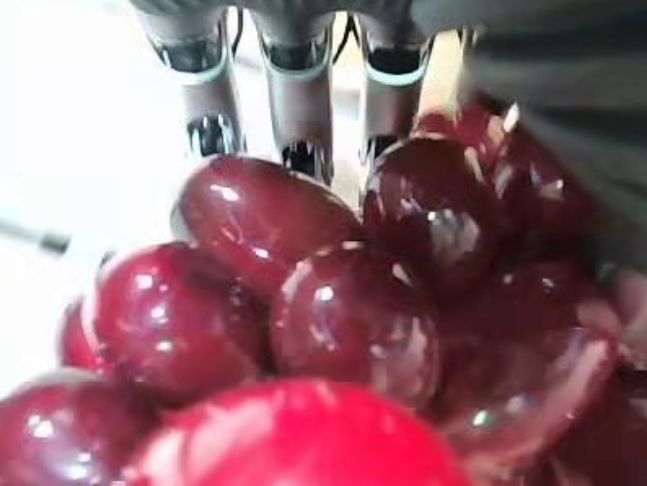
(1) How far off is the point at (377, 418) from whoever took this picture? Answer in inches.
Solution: 2.6 in
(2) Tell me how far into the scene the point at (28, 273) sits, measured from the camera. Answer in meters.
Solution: 0.134 m
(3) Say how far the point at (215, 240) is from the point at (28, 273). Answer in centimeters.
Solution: 7.1 cm
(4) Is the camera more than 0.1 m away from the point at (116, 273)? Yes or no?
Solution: No
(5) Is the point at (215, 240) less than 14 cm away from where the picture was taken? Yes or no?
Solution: Yes
